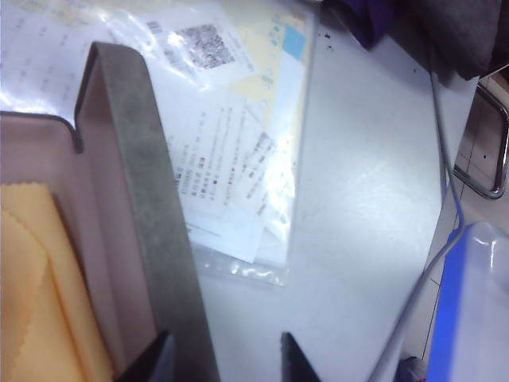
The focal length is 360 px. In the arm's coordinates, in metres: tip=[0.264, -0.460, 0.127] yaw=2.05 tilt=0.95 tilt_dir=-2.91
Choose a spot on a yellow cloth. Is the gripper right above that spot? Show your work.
Yellow cloth: at (52, 342)
Spot straight below the gripper: (213, 337)
Error right in the picture ≈ -0.050 m
Error up in the picture ≈ -0.002 m
Picture right, in the arm's axes = (cos(yaw), sin(yaw)) = (cos(2.05), sin(2.05)) = (-0.461, 0.887)
Picture up, in the arm's axes = (-sin(yaw), cos(yaw)) = (-0.887, -0.461)
Move = error right × picture right + error up × picture up = -0.050 × (-0.461, 0.887) + (-0.002) × (-0.887, -0.461) = (0.025, -0.043) m
Target = tip + move = (0.264, -0.460) + (0.025, -0.043) = (0.289, -0.503) m
Distance to move = √(0.025² + (-0.043)²) = 0.050 m
Lined up (within 0.02 m)? 0.050 ≥ 0.02, so no
